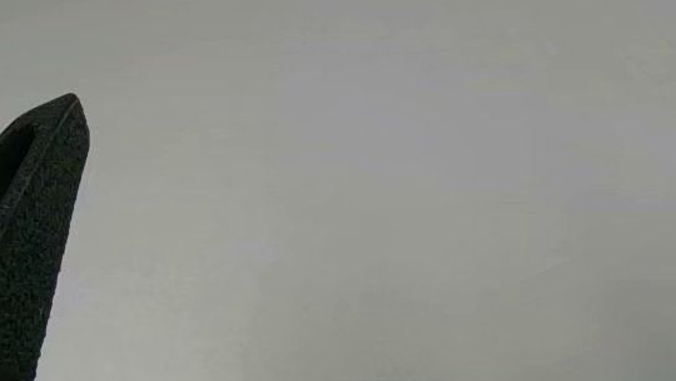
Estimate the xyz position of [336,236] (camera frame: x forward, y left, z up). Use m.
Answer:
(0.274, 0.000, -0.015)

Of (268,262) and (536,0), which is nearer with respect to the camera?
(268,262)

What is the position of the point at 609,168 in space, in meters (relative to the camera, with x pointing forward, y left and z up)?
(0.291, -0.098, 0.008)

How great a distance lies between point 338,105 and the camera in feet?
1.06

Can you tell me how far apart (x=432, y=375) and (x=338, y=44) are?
0.551ft

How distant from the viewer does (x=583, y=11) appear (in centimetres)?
36.4

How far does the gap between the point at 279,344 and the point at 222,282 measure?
3.1 centimetres

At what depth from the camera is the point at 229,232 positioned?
0.911 feet

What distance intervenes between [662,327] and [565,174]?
69 mm

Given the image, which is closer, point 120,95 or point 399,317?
point 399,317

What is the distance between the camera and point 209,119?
0.32 metres

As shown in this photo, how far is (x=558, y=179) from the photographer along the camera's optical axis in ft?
0.94

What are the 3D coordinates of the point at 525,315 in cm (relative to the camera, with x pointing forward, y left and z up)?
(24.8, -5.7, -3.8)

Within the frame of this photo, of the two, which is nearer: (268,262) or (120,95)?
(268,262)

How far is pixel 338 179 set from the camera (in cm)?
29.3

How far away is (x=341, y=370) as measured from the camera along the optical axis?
238 mm

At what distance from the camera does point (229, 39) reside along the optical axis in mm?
359

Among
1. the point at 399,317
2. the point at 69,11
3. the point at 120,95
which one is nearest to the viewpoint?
the point at 399,317

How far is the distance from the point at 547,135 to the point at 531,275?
69 mm

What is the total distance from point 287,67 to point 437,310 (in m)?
0.14

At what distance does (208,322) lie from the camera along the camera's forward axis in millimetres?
252

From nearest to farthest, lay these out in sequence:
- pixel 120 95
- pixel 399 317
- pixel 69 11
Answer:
pixel 399 317
pixel 120 95
pixel 69 11

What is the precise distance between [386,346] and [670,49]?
0.19 metres
